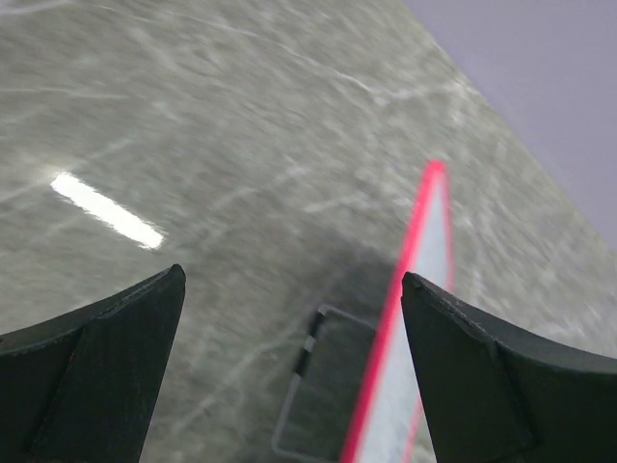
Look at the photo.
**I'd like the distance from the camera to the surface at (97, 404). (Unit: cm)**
8.9

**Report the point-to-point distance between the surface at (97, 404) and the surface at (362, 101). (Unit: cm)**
44.5

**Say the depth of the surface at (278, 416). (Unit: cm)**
37.6

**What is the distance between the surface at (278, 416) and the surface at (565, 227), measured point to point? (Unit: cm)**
59.4

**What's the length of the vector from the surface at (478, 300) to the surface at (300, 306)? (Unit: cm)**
28.5

